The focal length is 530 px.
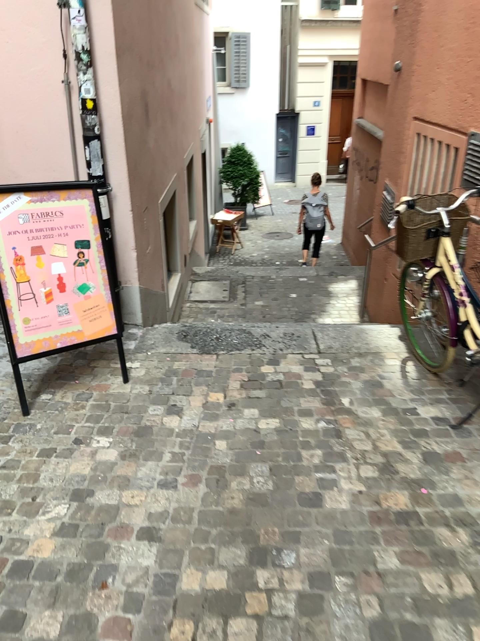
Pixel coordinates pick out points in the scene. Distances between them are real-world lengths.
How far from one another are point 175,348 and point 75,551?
6.00ft

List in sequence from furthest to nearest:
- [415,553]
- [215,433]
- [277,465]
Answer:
[215,433] → [277,465] → [415,553]

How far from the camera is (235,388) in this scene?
310 cm

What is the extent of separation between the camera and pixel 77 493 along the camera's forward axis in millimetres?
2195

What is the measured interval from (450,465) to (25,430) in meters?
2.00

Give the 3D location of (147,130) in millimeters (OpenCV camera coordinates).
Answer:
(-686, -1373, 4012)

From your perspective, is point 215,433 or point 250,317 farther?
point 250,317

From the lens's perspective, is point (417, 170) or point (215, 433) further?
point (417, 170)

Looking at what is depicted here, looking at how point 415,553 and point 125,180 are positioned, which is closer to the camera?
point 415,553

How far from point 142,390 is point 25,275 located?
0.89 meters

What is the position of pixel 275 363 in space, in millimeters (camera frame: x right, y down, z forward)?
(230, 316, 3412)

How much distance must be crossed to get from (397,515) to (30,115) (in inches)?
117

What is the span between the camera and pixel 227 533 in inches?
78.9

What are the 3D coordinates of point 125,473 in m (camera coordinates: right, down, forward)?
(-0.50, 0.70, 2.33)

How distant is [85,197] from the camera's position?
9.67 ft

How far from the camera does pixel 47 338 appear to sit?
9.25 ft

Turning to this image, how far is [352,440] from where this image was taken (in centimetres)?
256

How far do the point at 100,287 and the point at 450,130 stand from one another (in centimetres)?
261

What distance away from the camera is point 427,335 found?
3.46m

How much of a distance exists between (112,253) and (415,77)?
110 inches

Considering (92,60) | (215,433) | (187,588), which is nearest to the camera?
(187,588)

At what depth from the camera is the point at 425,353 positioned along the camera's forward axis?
3.49 metres

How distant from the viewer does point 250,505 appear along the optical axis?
215cm
